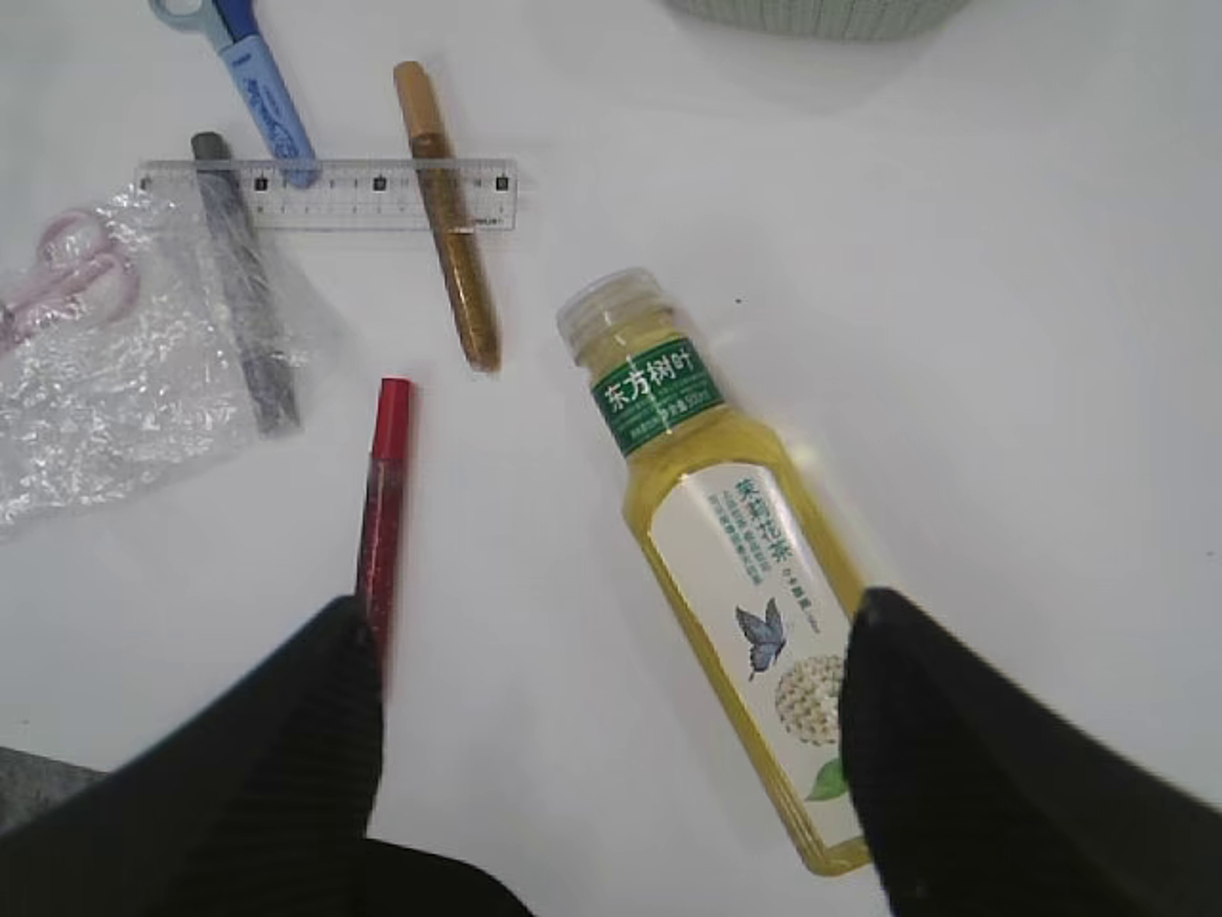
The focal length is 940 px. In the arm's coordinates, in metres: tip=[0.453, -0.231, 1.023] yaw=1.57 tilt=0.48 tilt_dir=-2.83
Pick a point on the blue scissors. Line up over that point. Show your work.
Blue scissors: at (252, 65)
Going straight down, the gripper lands at: (683, 515)
Error right in the image ≈ -0.183 m
Error up in the image ≈ 0.184 m
Image right, in the arm's axes = (cos(yaw), sin(yaw)) = (cos(1.57), sin(1.57)) = (0.001, 1.000)
Image up, in the arm's axes = (-sin(yaw), cos(yaw)) = (-1.000, 0.001)
Move = error right * image right + error up * image up = -0.183 * (0.001, 1.000) + 0.184 * (-1.000, 0.001) = (-0.184, -0.183) m
New position = tip + move = (0.453, -0.231) + (-0.184, -0.183) = (0.269, -0.414) m
Length of the move = sqrt((-0.184)^2 + (-0.183)^2) = 0.260 m
Already lined up (within 0.02 m)? 0.260 >= 0.02, so no
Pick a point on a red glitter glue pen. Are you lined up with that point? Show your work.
Red glitter glue pen: at (388, 459)
Going straight down, the gripper lands at: (683, 515)
Error right in the image ≈ -0.118 m
Error up in the image ≈ 0.019 m
Image right, in the arm's axes = (cos(yaw), sin(yaw)) = (cos(1.57), sin(1.57)) = (0.001, 1.000)
Image up, in the arm's axes = (-sin(yaw), cos(yaw)) = (-1.000, 0.001)
Move = error right * image right + error up * image up = -0.118 * (0.001, 1.000) + 0.019 * (-1.000, 0.001) = (-0.019, -0.118) m
New position = tip + move = (0.453, -0.231) + (-0.019, -0.118) = (0.434, -0.349) m
Length of the move = sqrt((-0.019)^2 + (-0.118)^2) = 0.120 m
Lined up (within 0.02 m)? 0.120 >= 0.02, so no
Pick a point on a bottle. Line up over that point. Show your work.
Bottle: at (760, 583)
Going straight down, the gripper lands at: (683, 515)
Error right in the image ≈ 0.024 m
Error up in the image ≈ -0.020 m
Image right, in the arm's axes = (cos(yaw), sin(yaw)) = (cos(1.57), sin(1.57)) = (0.001, 1.000)
Image up, in the arm's axes = (-sin(yaw), cos(yaw)) = (-1.000, 0.001)
Move = error right * image right + error up * image up = 0.024 * (0.001, 1.000) + (-0.020) * (-1.000, 0.001) = (0.020, 0.024) m
New position = tip + move = (0.453, -0.231) + (0.020, 0.024) = (0.473, -0.207) m
Length of the move = sqrt(0.020^2 + 0.024^2) = 0.031 m
Already lined up (within 0.02 m)? 0.031 >= 0.02, so no
